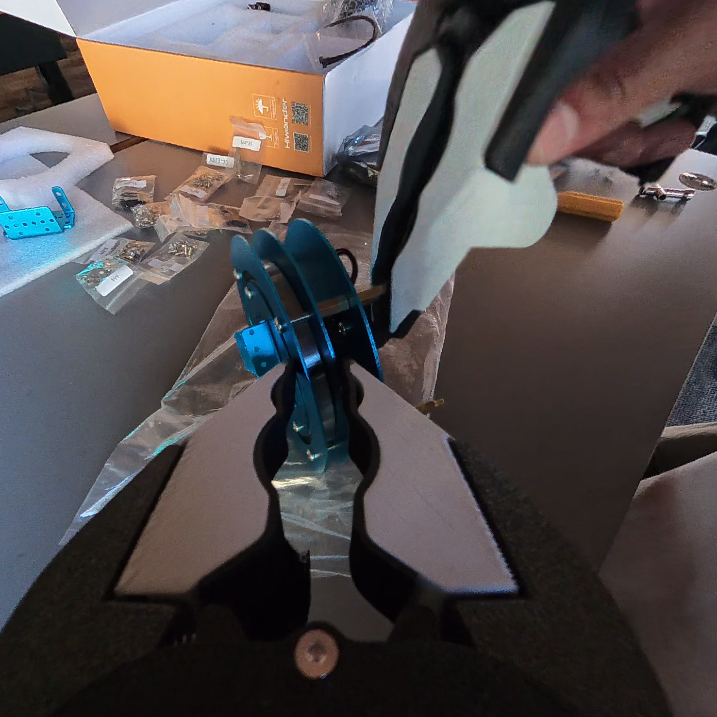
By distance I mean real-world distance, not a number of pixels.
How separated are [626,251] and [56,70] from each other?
1.587m

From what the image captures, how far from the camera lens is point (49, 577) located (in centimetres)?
5.6

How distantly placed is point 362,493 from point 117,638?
0.048m

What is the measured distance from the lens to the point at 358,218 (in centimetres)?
39.1

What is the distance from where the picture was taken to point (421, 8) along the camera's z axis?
16.9 cm

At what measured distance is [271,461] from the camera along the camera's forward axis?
0.097m

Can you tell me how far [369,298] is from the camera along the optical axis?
0.524 ft

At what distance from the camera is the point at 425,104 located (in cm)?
15.7

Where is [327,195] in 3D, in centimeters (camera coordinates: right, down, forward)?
(-3.5, -15.9, 41.2)

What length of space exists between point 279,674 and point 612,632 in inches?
1.93

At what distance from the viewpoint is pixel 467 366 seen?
0.281 meters

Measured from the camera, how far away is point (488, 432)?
247mm

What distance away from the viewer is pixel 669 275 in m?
0.365

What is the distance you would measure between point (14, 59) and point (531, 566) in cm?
141.4

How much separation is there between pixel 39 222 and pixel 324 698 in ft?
1.388

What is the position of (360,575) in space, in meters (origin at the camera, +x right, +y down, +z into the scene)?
(0.000, 0.043, 0.073)

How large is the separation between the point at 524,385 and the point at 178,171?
410 millimetres

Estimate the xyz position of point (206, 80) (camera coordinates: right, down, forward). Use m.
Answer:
(-0.151, -0.266, 0.401)
